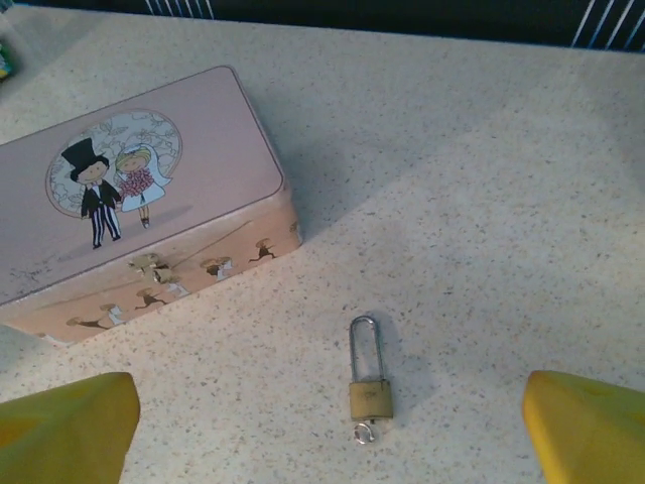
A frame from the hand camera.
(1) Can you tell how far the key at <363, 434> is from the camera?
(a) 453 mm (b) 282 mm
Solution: b
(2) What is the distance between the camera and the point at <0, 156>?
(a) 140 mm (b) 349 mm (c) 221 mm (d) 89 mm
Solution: b
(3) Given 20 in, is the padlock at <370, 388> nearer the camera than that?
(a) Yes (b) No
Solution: a
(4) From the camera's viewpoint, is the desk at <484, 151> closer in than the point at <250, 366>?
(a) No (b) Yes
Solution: a
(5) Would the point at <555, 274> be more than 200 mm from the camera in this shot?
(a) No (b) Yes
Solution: b
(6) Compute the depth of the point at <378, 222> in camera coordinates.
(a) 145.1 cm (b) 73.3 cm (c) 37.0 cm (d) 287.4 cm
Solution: c
